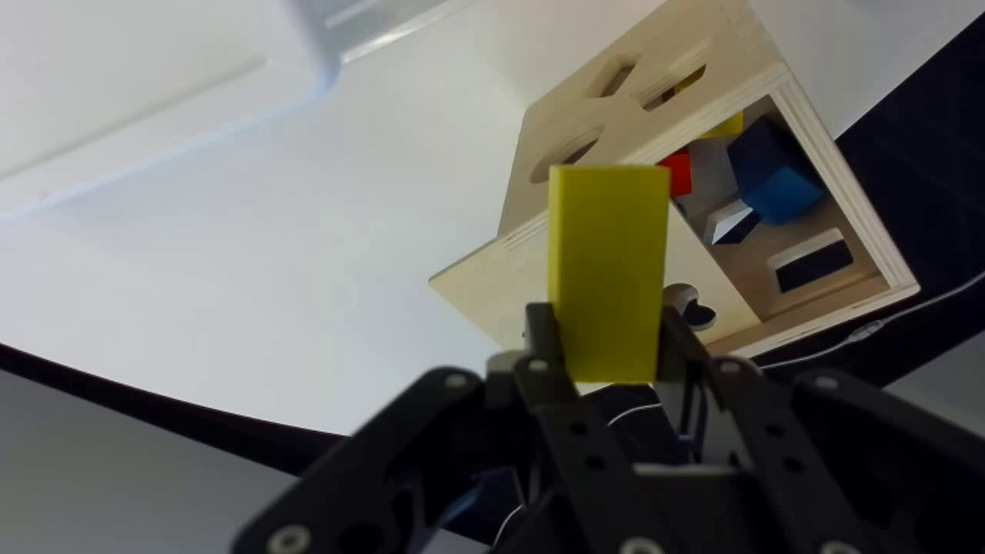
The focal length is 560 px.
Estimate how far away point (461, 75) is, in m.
0.365
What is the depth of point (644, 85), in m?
0.275
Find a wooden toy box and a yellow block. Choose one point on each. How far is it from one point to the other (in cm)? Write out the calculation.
Wooden toy box: at (610, 120), depth ≈ 27.4 cm
Yellow block: at (606, 201), depth ≈ 15.0 cm
Difference in the image plane ≈ 6.2 cm
Depth difference = 27.4 − 15.0 = 12.4 cm
Straight-line distance = √(difference in the image plane² + depth difference²) = √(6.2² + 12.4²) = 13.9 cm
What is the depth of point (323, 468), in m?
0.094
